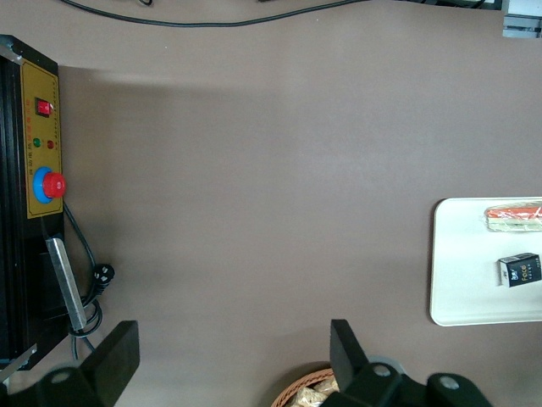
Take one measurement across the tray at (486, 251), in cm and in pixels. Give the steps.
Real span: about 26.1 cm
Edges: (486, 198), (486, 323)
Apparent span = 323 - 198 = 125 px
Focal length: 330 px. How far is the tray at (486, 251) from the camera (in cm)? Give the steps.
Distance = focal length * real span / apparent span = 330 * 26.1 / 125 = 68.9 cm
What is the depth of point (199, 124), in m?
0.571
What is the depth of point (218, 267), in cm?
60.5
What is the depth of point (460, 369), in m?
0.690
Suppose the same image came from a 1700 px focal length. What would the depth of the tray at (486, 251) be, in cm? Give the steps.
Distance = focal length * real span / apparent span = 1700 * 26.1 / 125 = 355.0 cm
